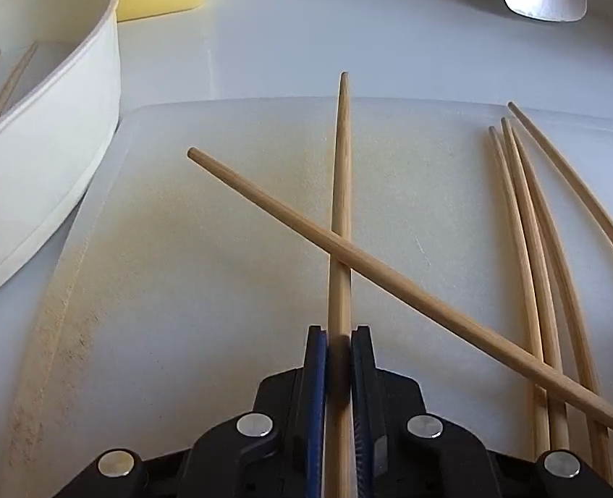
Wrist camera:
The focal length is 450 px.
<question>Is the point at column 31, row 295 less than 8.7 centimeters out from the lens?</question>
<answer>No.</answer>
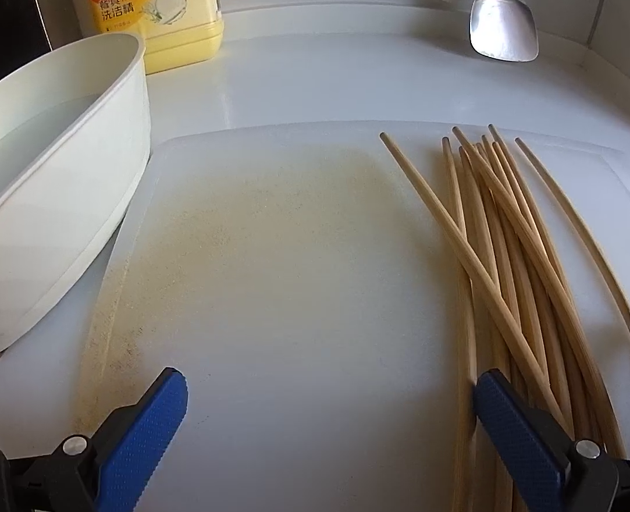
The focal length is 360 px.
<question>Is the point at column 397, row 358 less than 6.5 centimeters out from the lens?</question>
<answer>No.</answer>
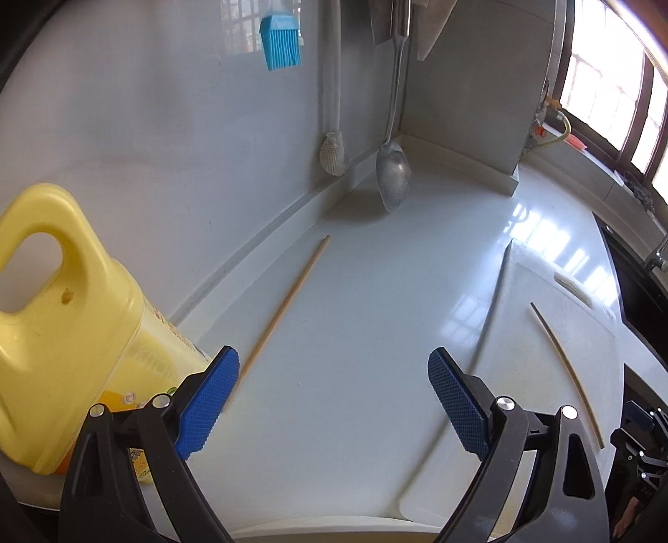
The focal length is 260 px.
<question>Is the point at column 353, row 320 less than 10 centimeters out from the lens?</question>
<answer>No.</answer>
